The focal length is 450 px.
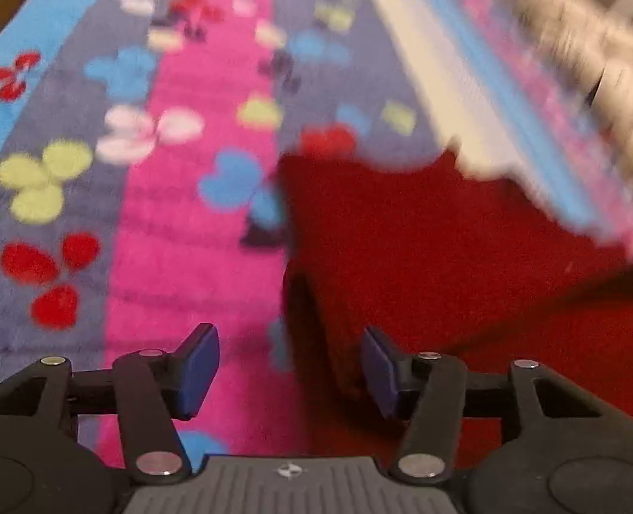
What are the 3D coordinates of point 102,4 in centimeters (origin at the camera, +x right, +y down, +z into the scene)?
(-22.4, -26.4, 37.5)

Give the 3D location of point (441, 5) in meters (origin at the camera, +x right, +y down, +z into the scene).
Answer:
(0.310, -0.597, 0.921)

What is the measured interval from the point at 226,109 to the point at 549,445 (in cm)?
35.4

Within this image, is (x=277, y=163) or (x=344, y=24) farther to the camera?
(x=344, y=24)

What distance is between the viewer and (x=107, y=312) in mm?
220

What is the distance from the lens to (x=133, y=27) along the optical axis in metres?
0.370

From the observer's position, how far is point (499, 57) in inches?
34.04

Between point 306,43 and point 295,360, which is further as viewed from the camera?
point 306,43

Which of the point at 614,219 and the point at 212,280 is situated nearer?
the point at 212,280

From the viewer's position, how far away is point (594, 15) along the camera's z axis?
1121 millimetres

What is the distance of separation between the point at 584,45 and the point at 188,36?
125.6 cm

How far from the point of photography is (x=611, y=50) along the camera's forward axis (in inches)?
41.32

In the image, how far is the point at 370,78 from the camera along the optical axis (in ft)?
1.669

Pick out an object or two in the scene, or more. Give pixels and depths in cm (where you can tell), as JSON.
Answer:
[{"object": "dark red knitted garment", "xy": [474, 258]}, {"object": "flowered blanket", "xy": [185, 198], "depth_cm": 28.5}]

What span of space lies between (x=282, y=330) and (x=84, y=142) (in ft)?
0.611

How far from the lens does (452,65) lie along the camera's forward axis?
67.3 cm

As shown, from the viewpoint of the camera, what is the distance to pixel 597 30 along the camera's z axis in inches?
43.64

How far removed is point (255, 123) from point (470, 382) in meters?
0.315
